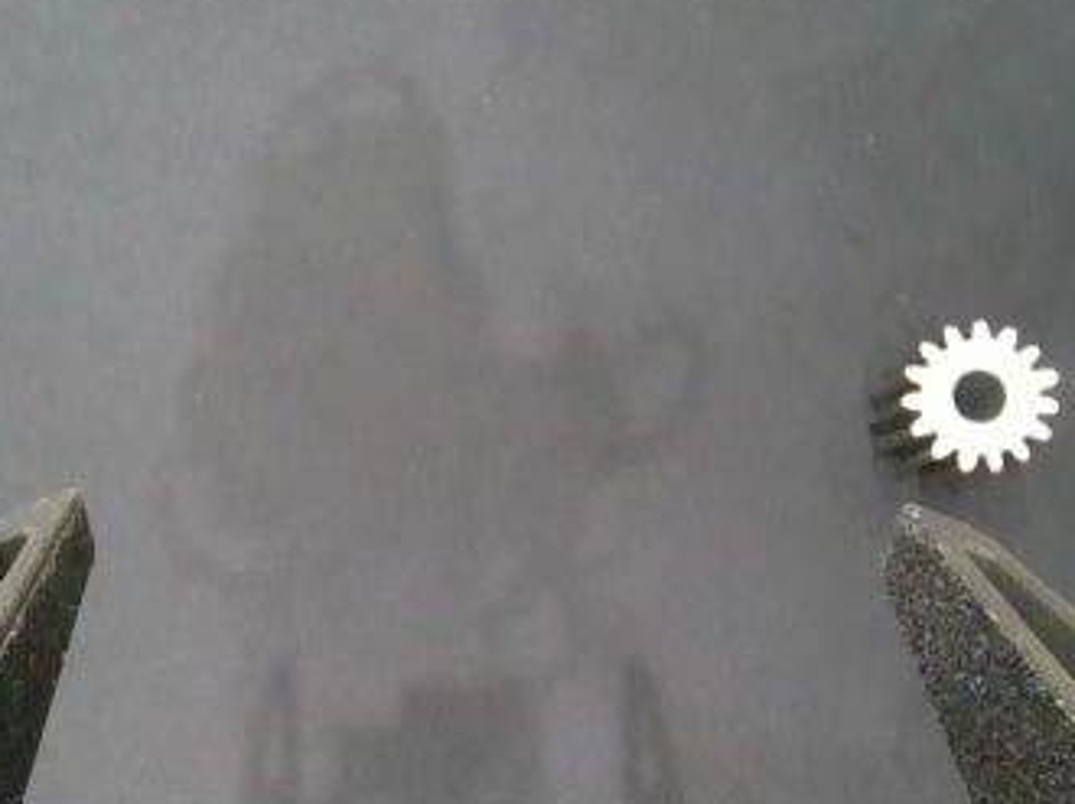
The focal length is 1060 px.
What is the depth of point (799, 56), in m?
0.328
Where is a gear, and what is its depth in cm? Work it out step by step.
Position in the image: (975, 437)
Opposite edges: (903, 397), (1047, 397)
Apparent size = 1047 - 903 = 144 px
Real size ~ 4.0 cm
Depth = focal length * real size / apparent size = 1060 * 4.0 / 144 = 29.4 cm
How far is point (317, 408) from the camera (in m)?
0.324
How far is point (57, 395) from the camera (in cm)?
32.7
